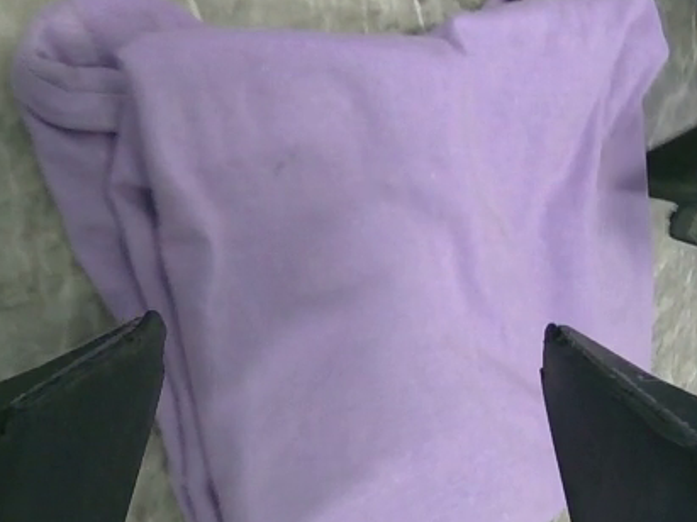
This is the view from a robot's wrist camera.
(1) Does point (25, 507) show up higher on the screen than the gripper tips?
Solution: No.
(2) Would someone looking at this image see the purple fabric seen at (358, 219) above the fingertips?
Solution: Yes.
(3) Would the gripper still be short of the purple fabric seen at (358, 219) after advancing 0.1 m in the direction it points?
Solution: No.
